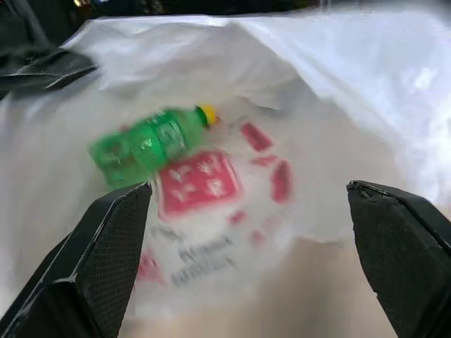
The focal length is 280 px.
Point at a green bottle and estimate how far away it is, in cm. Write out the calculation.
Pixel: (144, 144)
Opposite edges: (145, 118), (166, 164)
Span in the image = sqrt((166 - 145)**2 + (164 - 118)**2) = 51 px
Actual span ~ 4.9 cm
Depth = focal length * actual span / span in the image = 280 * 4.9 / 51 = 26.9 cm
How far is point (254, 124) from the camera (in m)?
0.322
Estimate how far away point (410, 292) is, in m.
0.067
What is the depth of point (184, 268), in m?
0.237
